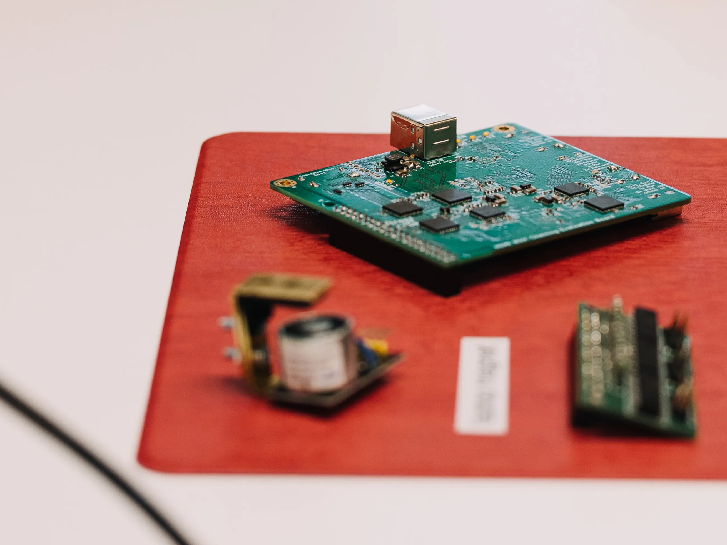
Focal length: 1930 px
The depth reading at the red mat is 19 in.
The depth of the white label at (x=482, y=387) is 18 in.
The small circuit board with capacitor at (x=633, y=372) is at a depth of 18 in.
